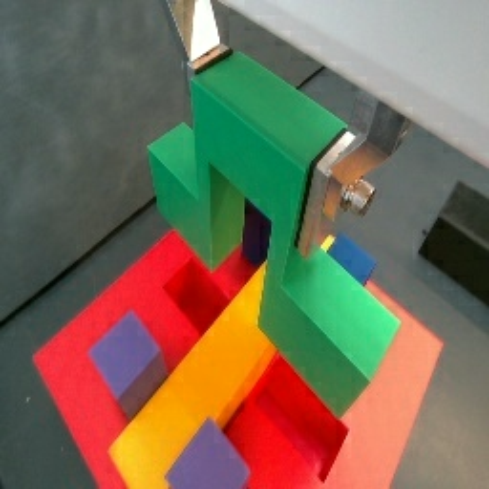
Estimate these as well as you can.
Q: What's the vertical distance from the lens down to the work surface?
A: 27.2 cm
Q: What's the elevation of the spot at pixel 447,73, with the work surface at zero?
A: 24.5 cm
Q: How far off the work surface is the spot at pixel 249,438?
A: 5.3 cm
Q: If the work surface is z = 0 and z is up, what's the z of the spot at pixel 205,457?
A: 10.9 cm
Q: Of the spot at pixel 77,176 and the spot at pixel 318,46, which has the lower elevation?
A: the spot at pixel 77,176
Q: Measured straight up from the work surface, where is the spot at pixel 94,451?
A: 5.4 cm
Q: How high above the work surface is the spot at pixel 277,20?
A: 24.1 cm
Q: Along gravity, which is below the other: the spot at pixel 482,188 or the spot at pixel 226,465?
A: the spot at pixel 482,188
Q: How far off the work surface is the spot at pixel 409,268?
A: 0.0 cm
